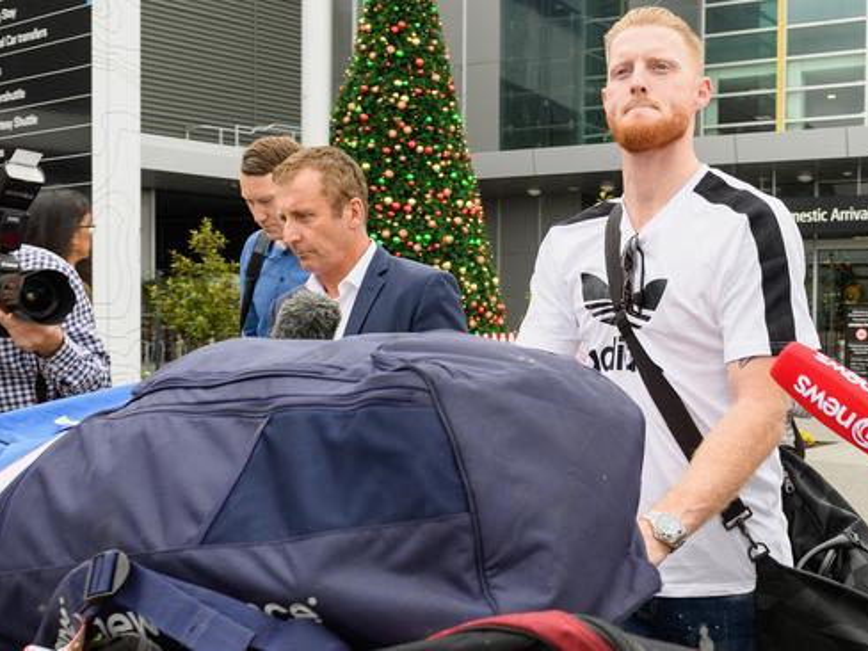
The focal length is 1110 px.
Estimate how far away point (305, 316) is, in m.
2.424
